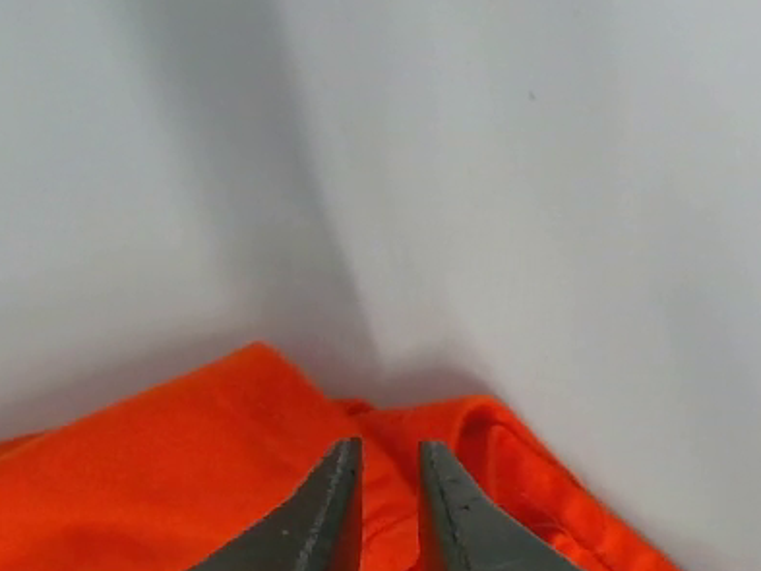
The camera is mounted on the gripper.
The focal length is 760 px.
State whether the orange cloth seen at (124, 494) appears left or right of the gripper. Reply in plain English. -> left
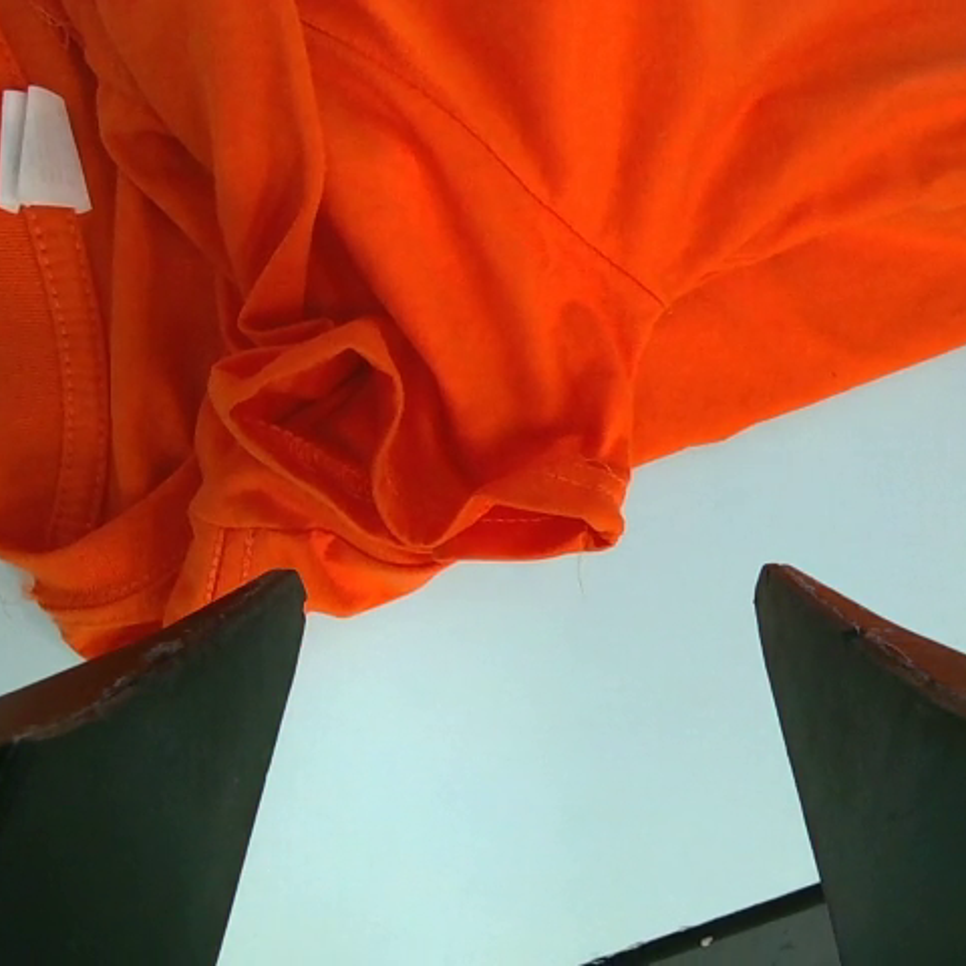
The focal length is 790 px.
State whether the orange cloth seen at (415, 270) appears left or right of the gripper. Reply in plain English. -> left
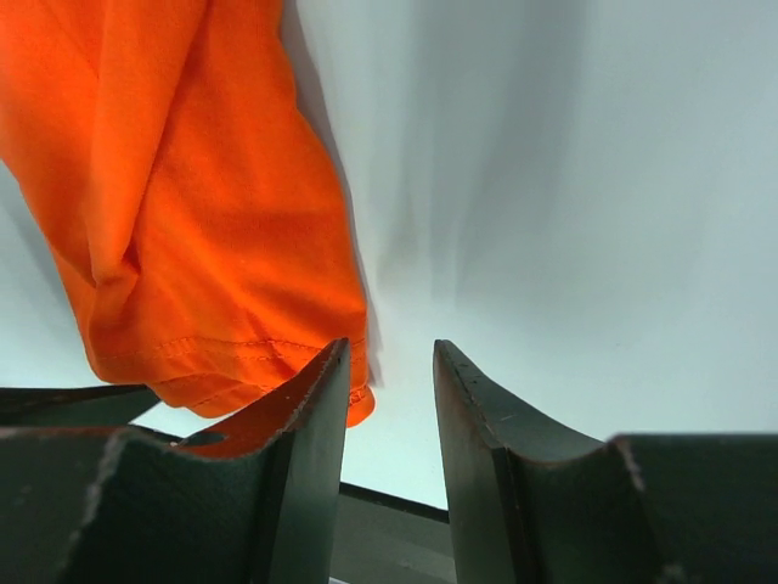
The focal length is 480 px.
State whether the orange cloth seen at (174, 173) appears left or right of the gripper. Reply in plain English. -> left
